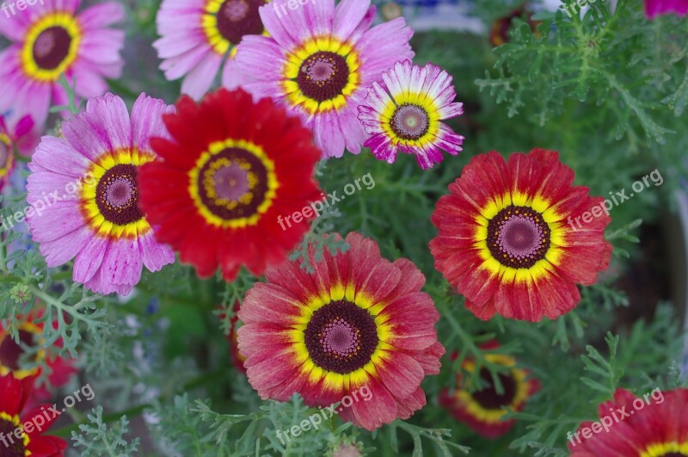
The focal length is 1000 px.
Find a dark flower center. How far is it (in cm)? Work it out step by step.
Position in the image: (340, 337)
Edges: (308, 349), (374, 324)
Size in the image = sqrt((374 - 308)^2 + (349 - 324)^2) = 71 px
True size ≈ 2.2 cm
Distance from the camera = focal length * true size / size in the image = 1000 * 2.2 / 71 = 31.0 cm
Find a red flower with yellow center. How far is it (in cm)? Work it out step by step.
Position in the image: (519, 237)
Edges: (437, 204), (605, 268)
Size in the image = sqrt((605 - 437)^2 + (268 - 204)^2) = 180 px
True size ≈ 5.4 cm
Distance from the camera = focal length * true size / size in the image = 1000 * 5.4 / 180 = 30.0 cm
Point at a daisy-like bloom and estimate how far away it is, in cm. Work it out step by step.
Position in the image: (343, 334)
Edges: (240, 318), (443, 348)
Size in the image = sqrt((443 - 240)^2 + (348 - 318)^2) = 205 px
True size ≈ 6.2 cm
Distance from the camera = focal length * true size / size in the image = 1000 * 6.2 / 205 = 30.2 cm
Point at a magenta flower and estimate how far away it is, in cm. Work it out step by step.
Position in the image: (97, 194)
Edges: (90, 288), (107, 94)
Size in the image = sqrt((107 - 90)^2 + (288 - 94)^2) = 195 px
True size ≈ 5.9 cm
Distance from the camera = focal length * true size / size in the image = 1000 * 5.9 / 195 = 30.3 cm
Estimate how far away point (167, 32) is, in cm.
34.9
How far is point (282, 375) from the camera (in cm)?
29.9
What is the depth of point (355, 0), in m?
0.306
